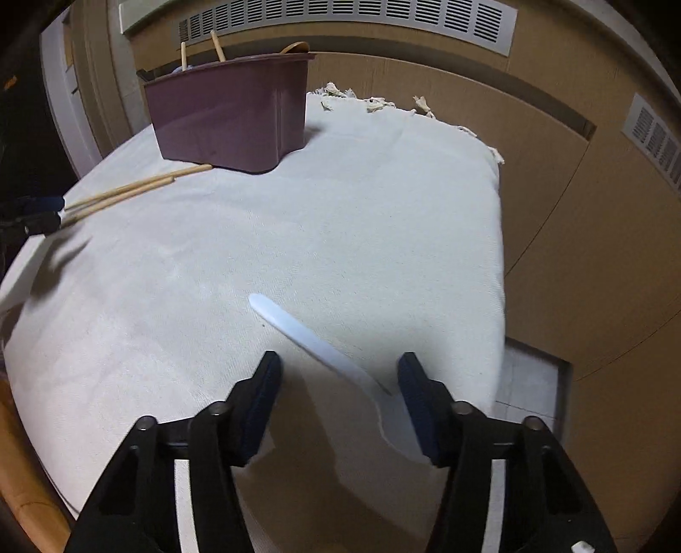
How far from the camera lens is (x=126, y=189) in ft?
0.663

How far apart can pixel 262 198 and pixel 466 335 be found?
0.172 metres

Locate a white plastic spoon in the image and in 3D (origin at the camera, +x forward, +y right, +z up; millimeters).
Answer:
[315, 340], at (128, -12, -26)

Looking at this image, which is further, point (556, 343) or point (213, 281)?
point (556, 343)

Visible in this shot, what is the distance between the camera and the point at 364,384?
0.381 feet

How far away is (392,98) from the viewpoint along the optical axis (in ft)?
0.950

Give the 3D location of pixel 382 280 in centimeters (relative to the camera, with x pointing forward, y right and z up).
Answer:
(15.0, 2.5, 0.5)

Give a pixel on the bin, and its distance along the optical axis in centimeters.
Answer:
[234, 115], 16.5 centimeters

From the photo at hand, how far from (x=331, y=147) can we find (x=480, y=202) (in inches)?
6.04

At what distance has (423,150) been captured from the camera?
0.810ft

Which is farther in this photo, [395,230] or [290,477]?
[395,230]

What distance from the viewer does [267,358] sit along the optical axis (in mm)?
109

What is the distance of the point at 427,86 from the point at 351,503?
41.1cm

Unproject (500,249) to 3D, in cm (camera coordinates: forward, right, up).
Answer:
(17.4, 12.4, 3.1)

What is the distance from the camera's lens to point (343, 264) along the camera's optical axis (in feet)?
0.509

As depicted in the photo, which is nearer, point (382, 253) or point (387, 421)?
point (387, 421)

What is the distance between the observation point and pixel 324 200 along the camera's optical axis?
188 millimetres

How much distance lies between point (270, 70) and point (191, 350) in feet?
0.640

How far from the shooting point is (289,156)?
22.6 centimetres
